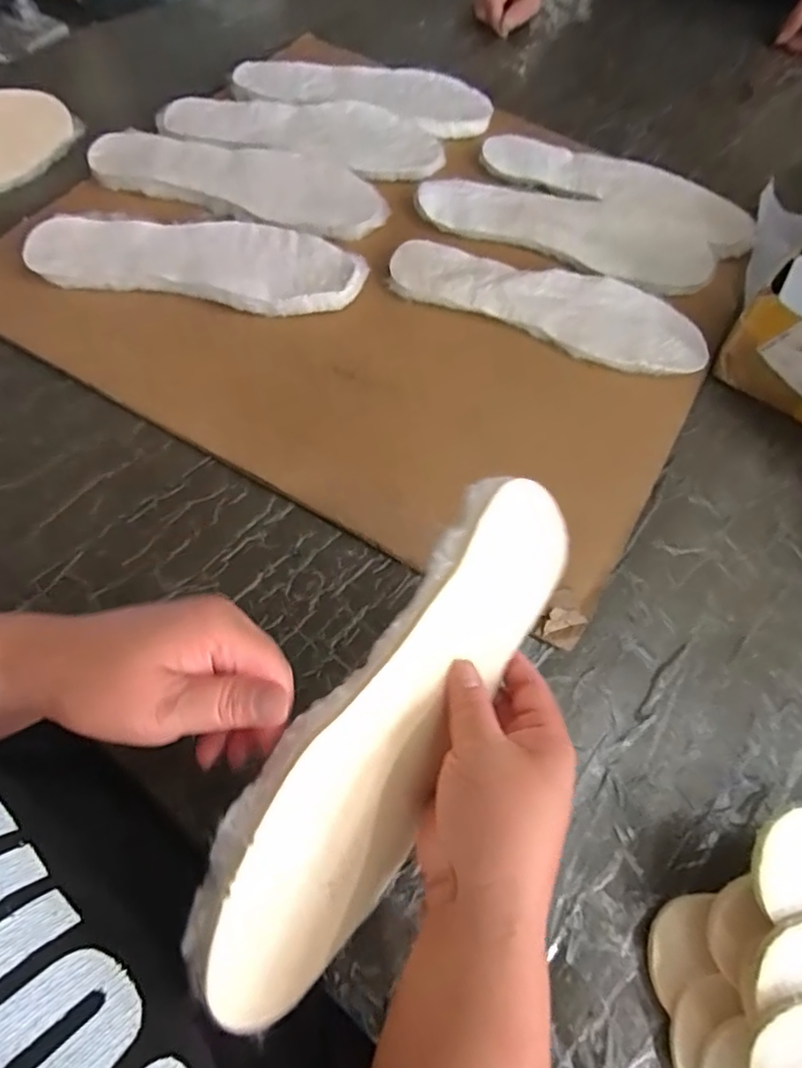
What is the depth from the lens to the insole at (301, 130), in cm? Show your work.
Opposite edges: (169, 103), (444, 164)
Physical size across the view: about 29.1 cm
Size in pixels = sqrt((444 - 169)^2 + (164 - 103)^2) = 282 px
Focal length: about 610 px
Depth = focal length * physical size / size in pixels = 610 * 29.1 / 282 = 62.9 cm
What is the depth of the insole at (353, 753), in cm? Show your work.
Opposite edges: (558, 510), (197, 999)
Physical size across the view: about 29.9 cm
Size in pixels = sqrt((558 - 197)^2 + (999 - 510)^2) = 608 px
Depth = focal length * physical size / size in pixels = 610 * 29.9 / 608 = 30.0 cm
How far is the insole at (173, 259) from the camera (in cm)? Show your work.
Opposite edges: (28, 238), (364, 283)
Physical size across the view: about 29.9 cm
Size in pixels = sqrt((364 - 28)^2 + (283 - 238)^2) = 339 px
Depth = focal length * physical size / size in pixels = 610 * 29.9 / 339 = 53.8 cm
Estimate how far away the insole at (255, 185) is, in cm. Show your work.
Opposite edges: (89, 147), (388, 212)
Physical size across the view: about 29.4 cm
Size in pixels = sqrt((388 - 89)^2 + (212 - 147)^2) = 306 px
Depth = focal length * physical size / size in pixels = 610 * 29.4 / 306 = 58.6 cm
